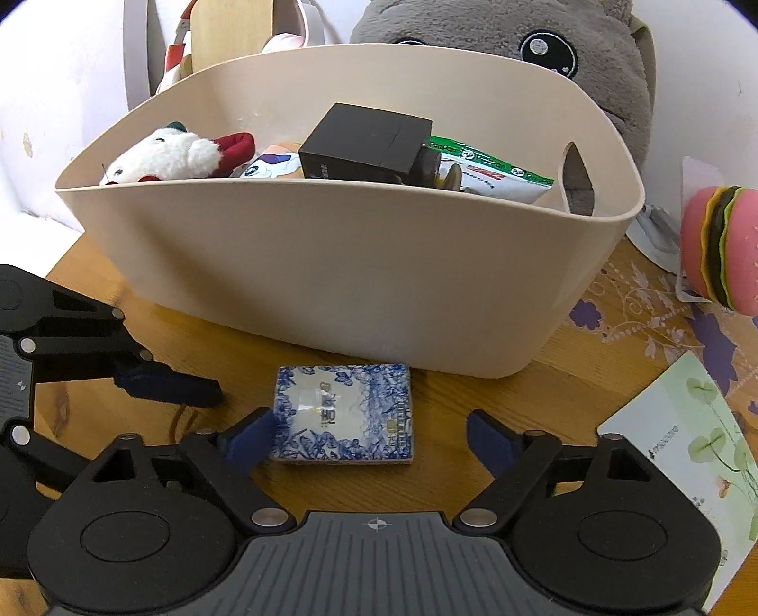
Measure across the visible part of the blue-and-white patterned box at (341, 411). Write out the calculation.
Real size ≈ 4.4 cm
Edge pixels: (341, 365), (341, 464)
Size in pixels = 464 − 365 = 99 px
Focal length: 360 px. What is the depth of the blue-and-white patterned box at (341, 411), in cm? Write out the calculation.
Depth = focal length × real size ÷ size in pixels = 360 × 4.4 ÷ 99 = 16.0 cm
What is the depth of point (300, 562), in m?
0.044
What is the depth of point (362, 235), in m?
0.098
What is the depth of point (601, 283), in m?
0.214
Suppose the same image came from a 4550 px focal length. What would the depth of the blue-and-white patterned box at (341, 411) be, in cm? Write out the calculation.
Depth = focal length × real size ÷ size in pixels = 4550 × 4.4 ÷ 99 = 202.2 cm
